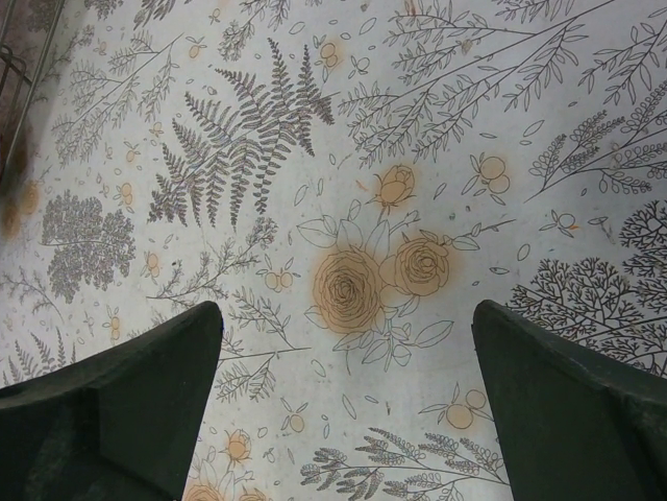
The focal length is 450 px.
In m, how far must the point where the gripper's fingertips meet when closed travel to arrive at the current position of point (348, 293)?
0.075

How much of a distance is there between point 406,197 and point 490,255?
4.7cm

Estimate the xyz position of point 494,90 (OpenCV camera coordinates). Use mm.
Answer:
(68, -68, 189)

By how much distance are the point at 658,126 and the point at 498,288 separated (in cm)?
8.2

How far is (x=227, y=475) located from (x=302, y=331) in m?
0.104

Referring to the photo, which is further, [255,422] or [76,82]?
[76,82]

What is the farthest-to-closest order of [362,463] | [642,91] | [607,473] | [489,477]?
[362,463], [489,477], [642,91], [607,473]

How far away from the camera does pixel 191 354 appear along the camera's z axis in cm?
12.2

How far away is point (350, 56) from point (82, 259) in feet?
0.857

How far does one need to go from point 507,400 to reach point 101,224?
320mm

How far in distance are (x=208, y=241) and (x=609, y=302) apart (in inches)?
8.45

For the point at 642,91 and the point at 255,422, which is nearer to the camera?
the point at 642,91

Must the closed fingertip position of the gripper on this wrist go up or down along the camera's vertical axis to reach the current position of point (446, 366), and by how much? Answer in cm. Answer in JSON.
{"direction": "down", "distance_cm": 3.1}

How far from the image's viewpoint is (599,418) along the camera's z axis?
0.236 feet

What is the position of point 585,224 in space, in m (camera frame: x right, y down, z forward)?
(0.096, -0.010, 0.168)

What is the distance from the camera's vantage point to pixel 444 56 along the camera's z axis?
0.201m

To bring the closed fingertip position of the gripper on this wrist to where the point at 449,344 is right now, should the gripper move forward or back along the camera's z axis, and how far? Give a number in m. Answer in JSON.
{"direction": "forward", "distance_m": 0.046}

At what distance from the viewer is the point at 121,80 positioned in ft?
1.101

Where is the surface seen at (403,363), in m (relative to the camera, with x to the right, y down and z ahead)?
(0.033, 0.052, 0.206)

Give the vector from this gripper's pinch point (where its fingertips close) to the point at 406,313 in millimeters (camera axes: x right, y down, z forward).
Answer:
(29, 9, 58)

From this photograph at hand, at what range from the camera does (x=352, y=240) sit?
223 mm

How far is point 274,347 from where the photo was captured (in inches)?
9.77

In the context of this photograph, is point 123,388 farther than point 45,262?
No

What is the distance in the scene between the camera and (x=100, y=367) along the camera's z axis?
90mm

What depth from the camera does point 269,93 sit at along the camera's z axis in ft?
0.843

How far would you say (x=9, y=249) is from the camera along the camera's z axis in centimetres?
42.3

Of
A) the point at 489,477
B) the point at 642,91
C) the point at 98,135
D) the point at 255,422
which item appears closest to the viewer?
the point at 642,91
